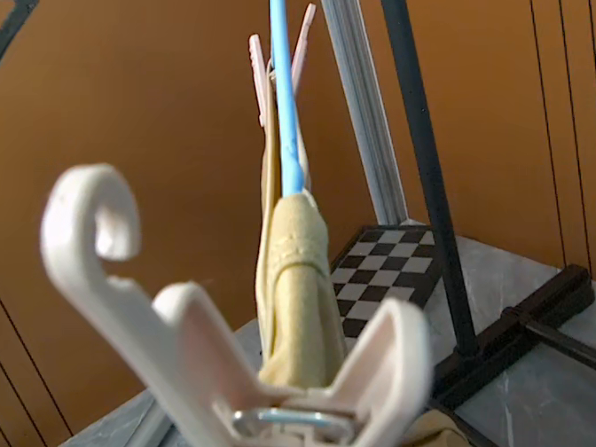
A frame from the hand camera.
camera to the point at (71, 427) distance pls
Around 877 mm.
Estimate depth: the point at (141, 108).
Around 825 mm.
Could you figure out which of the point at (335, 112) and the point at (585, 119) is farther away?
The point at (335, 112).
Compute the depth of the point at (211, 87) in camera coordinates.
Around 871 mm.
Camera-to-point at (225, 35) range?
Around 867 mm.
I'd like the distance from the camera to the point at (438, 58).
Around 846 mm.
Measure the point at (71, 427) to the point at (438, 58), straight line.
Around 728 mm.
